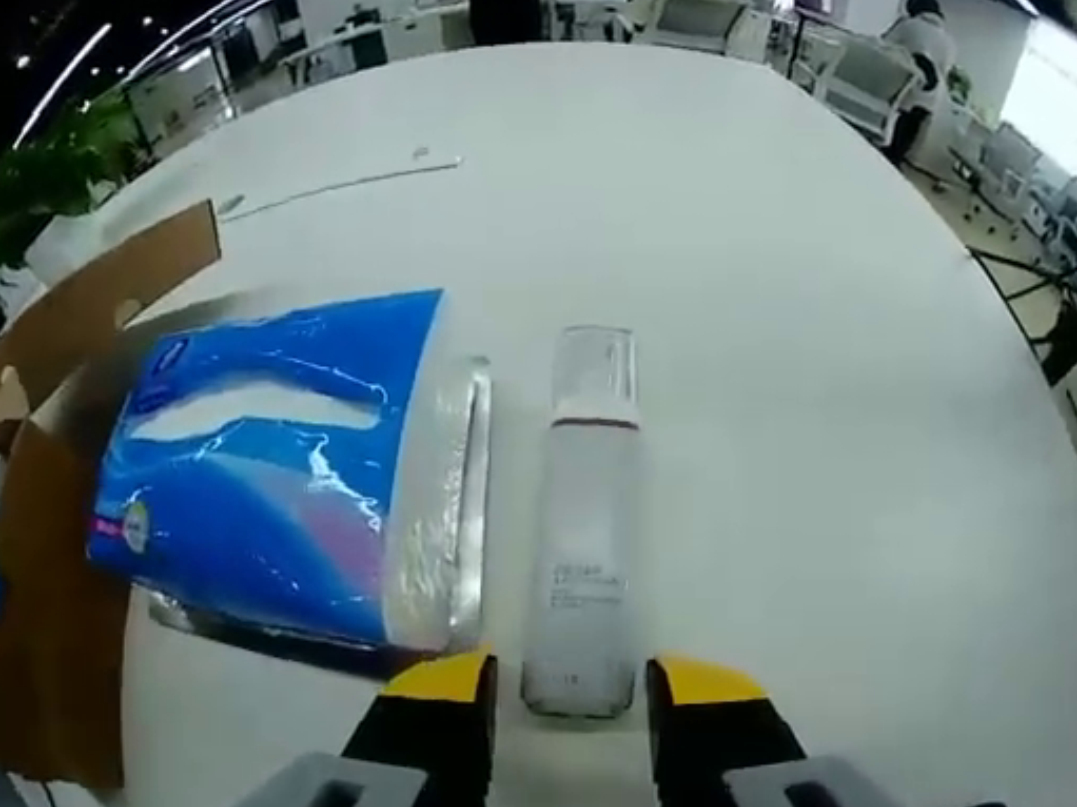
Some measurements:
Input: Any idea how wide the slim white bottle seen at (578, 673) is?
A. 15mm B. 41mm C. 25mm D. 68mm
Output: C. 25mm
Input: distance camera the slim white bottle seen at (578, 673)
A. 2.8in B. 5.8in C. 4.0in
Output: C. 4.0in
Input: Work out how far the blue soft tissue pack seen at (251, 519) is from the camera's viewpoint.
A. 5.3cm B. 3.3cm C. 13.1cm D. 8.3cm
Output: D. 8.3cm
